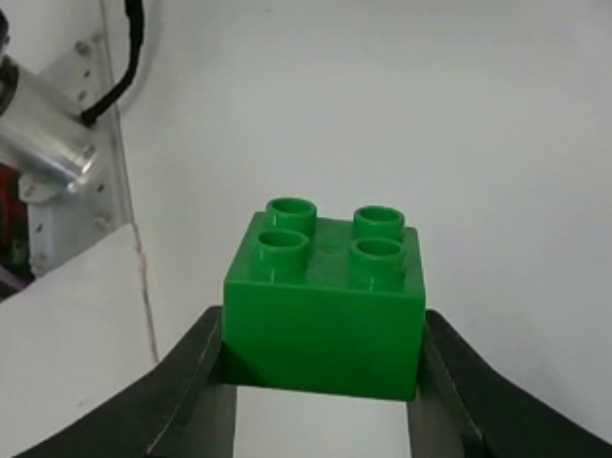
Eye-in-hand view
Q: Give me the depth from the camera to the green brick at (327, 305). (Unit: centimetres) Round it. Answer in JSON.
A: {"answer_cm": 12}
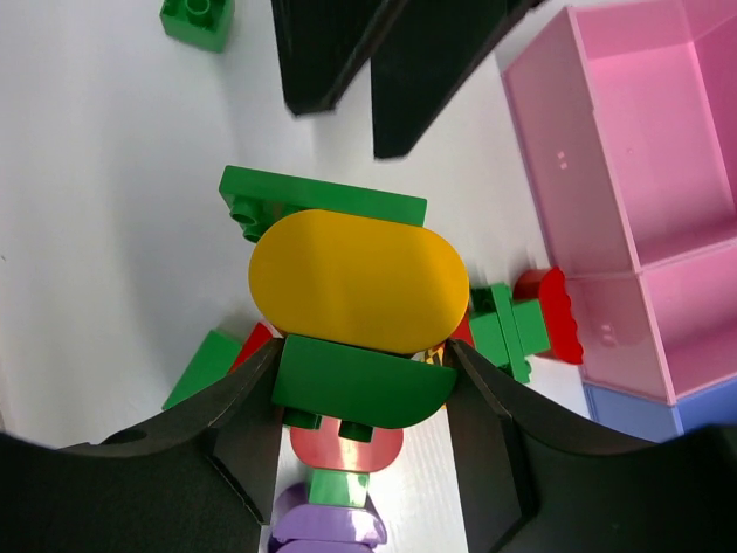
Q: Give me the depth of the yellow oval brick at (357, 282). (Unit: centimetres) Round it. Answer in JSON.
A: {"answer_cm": 13}
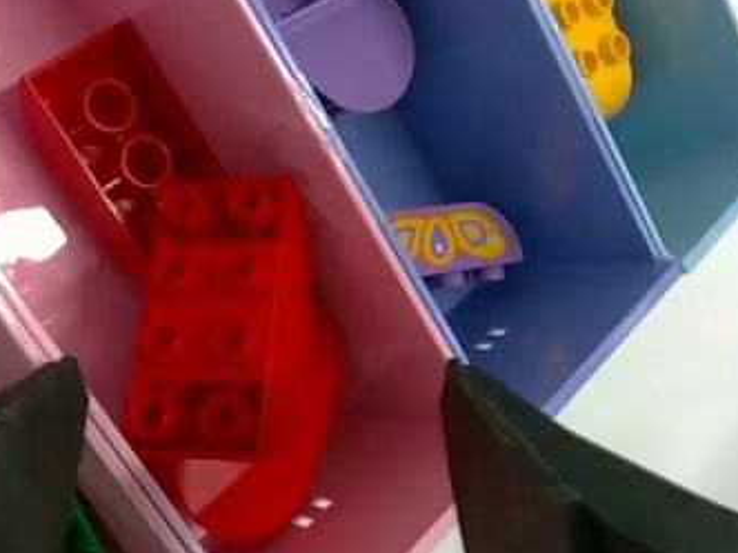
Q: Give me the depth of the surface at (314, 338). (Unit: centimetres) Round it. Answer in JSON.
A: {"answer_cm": 22}
